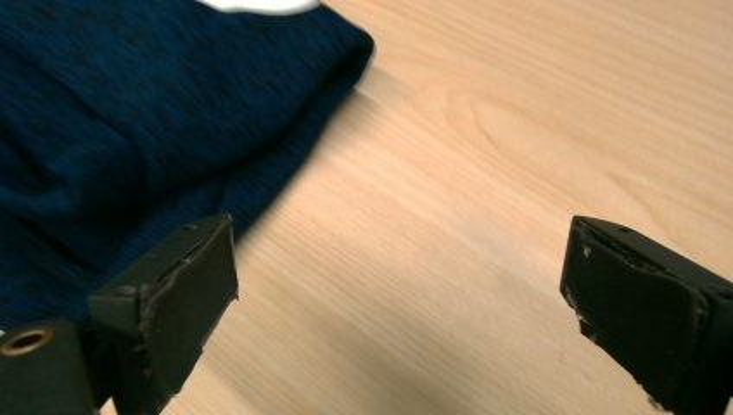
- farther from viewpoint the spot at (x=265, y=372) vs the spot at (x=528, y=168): The spot at (x=528, y=168)
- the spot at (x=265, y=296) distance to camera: 6 in
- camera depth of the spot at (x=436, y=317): 6 in
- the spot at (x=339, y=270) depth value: 6 in
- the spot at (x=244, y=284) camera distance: 6 in
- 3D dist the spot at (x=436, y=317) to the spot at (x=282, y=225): 3 in
